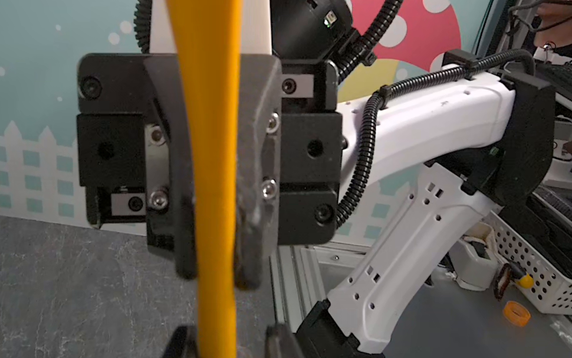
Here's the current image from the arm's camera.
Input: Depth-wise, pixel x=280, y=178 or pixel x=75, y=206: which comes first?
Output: Pixel x=280, y=178.
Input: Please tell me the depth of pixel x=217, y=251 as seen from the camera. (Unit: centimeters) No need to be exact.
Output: Somewhere near 7cm.
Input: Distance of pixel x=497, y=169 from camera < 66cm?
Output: Yes
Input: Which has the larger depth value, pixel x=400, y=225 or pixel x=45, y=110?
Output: Farther: pixel x=45, y=110
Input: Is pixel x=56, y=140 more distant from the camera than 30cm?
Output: Yes
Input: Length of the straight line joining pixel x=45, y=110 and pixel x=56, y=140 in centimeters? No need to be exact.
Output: Approximately 6cm.
